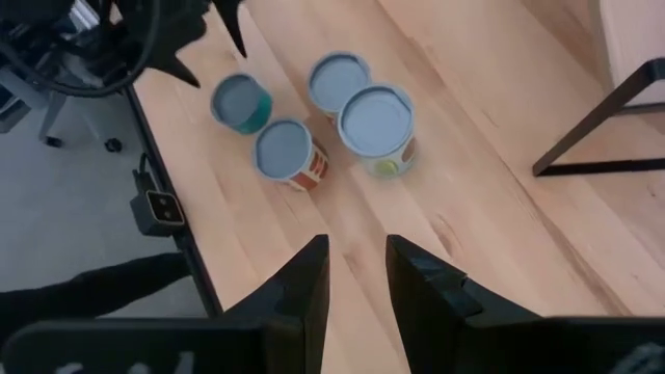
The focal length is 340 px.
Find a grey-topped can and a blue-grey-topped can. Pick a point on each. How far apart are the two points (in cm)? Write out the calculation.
Grey-topped can: at (340, 76), depth ≈ 33.2 cm
Blue-grey-topped can: at (241, 102), depth ≈ 38.9 cm
Gap across the image ≈ 11.3 cm
Depth gap = 38.9 − 33.2 = 5.7 cm
Distance = √(gap across the image² + depth gap²) = √(11.3² + 5.7²) = 12.7 cm
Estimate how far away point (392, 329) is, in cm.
32.2
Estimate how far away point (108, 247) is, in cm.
148.4
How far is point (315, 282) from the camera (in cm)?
7.2
